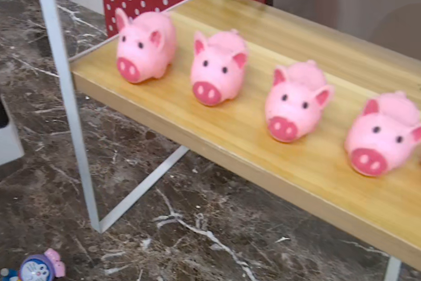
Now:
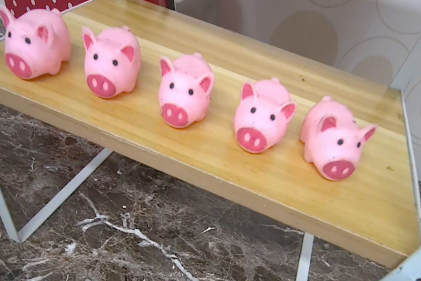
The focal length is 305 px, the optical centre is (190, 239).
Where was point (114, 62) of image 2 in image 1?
[224, 69]
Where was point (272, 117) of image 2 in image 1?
[399, 139]
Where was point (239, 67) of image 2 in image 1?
[347, 73]
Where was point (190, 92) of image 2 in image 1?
[305, 105]
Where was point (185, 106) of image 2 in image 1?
[297, 120]
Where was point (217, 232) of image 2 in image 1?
[291, 243]
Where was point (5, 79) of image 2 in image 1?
[113, 82]
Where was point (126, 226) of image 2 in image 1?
[199, 227]
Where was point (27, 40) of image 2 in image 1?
[140, 45]
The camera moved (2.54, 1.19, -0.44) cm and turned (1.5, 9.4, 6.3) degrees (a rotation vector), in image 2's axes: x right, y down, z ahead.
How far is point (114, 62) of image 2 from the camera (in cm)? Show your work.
Match in image 1: (224, 69)
Lens distortion: small, but non-square pixels can throw off triangulation
Depth by eye ≈ 17.7 cm
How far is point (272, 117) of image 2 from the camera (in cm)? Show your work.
Match in image 1: (399, 139)
Lens distortion: small, but non-square pixels can throw off triangulation
Depth by eye ≈ 16.7 cm
